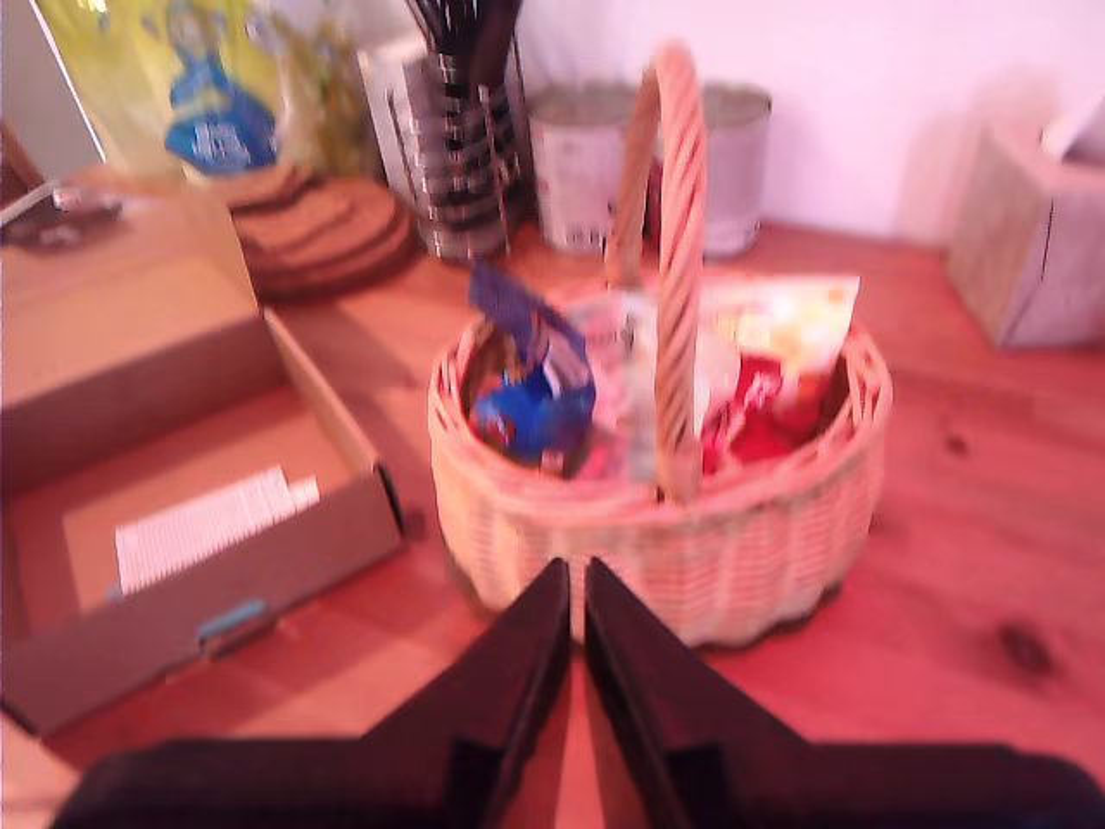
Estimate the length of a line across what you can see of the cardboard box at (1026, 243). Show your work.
Actual span ≈ 14.6 cm
Endpoints: (1026, 130), (1026, 344)
Apparent span = 344 - 130 = 214 px
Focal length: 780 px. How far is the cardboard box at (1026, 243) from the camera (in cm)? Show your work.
Depth = focal length * actual span / apparent span = 780 * 14.6 / 214 = 53.2 cm
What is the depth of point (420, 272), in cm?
69.5
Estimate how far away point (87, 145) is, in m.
0.985
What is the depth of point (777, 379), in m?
0.383
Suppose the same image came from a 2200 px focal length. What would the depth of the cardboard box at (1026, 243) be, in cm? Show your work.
Depth = focal length * actual span / apparent span = 2200 * 14.6 / 214 = 150.1 cm
